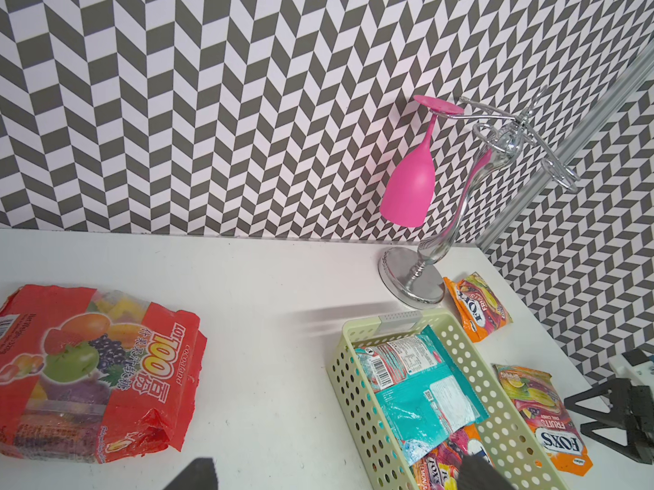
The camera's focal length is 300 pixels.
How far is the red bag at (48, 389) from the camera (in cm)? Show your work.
True size ≈ 15.4 cm
Edge pixels: (42, 458), (59, 287)
Size in pixels = √((59 - 42)² + (458 - 287)²) = 172 px
Distance = focal length × true size / size in pixels = 300 × 15.4 / 172 = 26.9 cm
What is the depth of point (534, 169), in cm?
74.8
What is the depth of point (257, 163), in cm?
45.4
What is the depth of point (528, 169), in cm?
73.9
